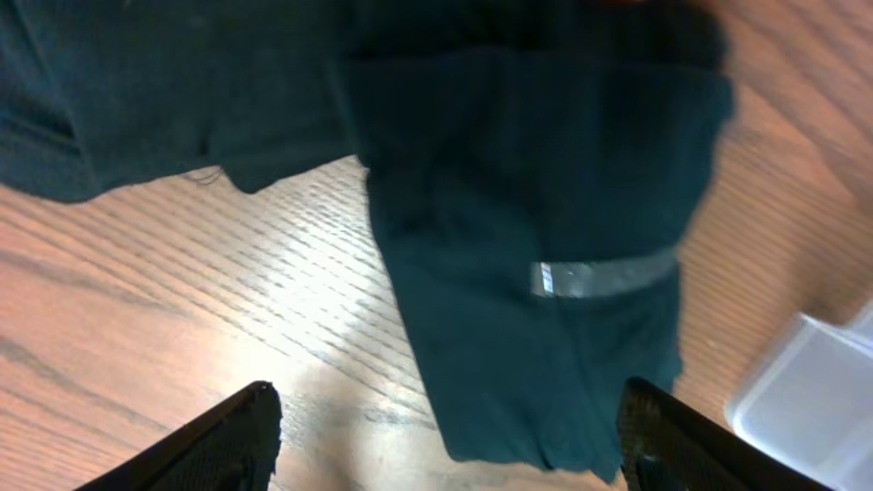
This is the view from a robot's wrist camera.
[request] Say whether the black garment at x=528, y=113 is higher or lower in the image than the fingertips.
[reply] higher
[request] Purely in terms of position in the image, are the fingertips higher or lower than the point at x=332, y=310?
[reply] lower
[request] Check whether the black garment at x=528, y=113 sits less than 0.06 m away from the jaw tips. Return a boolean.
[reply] false
